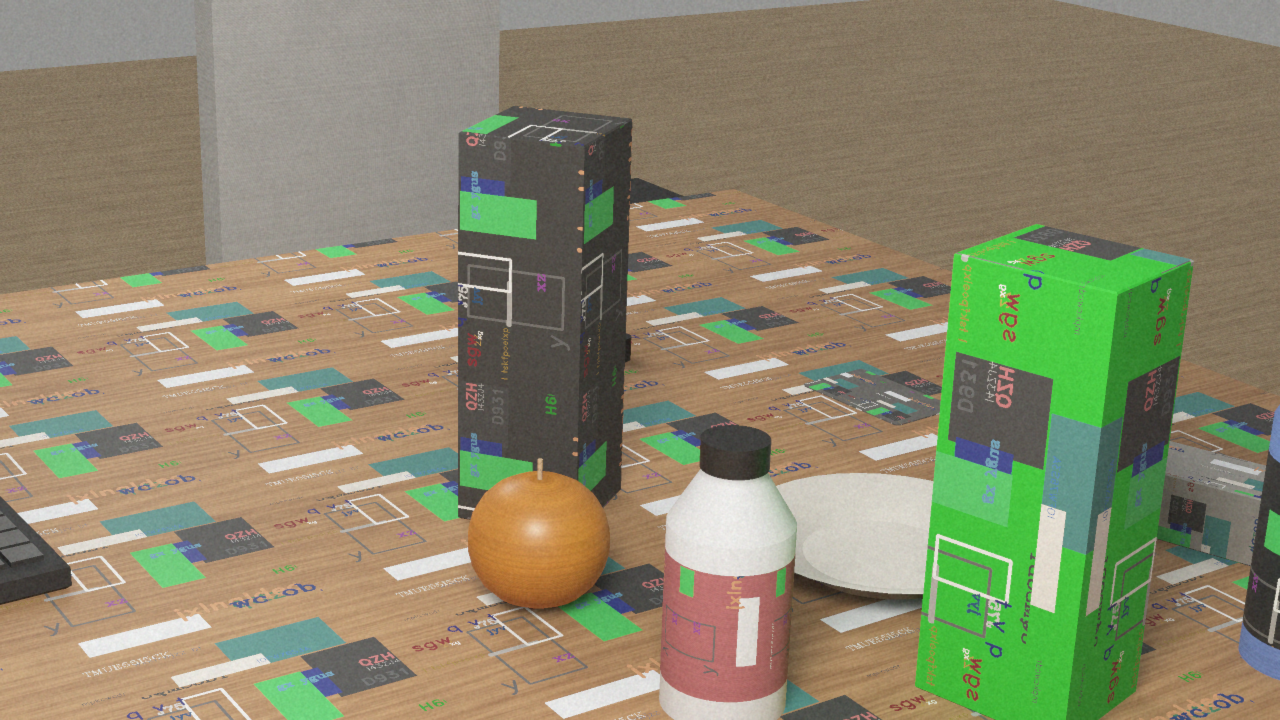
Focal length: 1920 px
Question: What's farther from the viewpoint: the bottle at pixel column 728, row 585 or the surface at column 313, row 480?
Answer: the surface at column 313, row 480

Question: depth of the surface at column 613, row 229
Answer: roughly 99.3 cm

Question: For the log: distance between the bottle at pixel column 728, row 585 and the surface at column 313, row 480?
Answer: roughly 34.4 cm

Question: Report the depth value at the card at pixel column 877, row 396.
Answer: roughly 121.8 cm

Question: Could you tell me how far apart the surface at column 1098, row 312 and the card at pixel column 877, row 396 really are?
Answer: roughly 46.0 cm

